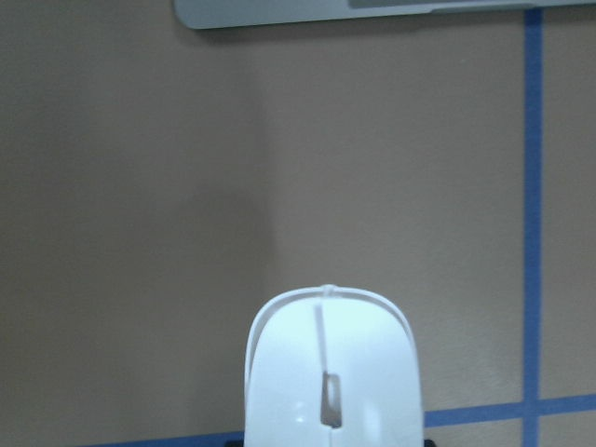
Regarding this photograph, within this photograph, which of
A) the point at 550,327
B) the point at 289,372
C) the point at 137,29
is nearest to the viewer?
the point at 289,372

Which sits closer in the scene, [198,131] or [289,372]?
[289,372]

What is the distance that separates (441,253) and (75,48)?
0.23 metres

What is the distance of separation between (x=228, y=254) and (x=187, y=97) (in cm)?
8.7

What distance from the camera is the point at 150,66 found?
0.23m

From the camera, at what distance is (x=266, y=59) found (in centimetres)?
22.7

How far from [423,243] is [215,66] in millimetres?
148

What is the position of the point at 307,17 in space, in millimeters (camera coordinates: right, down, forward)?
(5, -107, 223)

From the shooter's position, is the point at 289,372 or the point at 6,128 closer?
the point at 289,372

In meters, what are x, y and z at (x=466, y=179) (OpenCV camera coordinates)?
(0.093, -0.025, 0.239)

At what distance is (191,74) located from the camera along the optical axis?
227 millimetres

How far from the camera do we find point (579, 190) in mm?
242

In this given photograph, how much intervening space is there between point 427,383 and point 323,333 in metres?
0.13

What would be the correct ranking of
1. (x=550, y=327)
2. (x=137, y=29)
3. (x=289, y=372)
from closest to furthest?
(x=289, y=372) → (x=137, y=29) → (x=550, y=327)

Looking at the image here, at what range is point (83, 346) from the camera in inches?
9.63

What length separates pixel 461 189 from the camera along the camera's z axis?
24.0cm

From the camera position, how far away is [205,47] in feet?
0.74

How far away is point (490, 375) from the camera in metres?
0.26

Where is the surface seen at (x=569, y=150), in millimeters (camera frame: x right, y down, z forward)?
(150, -42, 239)

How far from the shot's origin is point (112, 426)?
25.2 centimetres

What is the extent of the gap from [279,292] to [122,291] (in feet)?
0.29

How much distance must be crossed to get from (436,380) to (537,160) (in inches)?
5.42

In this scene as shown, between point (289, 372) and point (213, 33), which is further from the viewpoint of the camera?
point (213, 33)
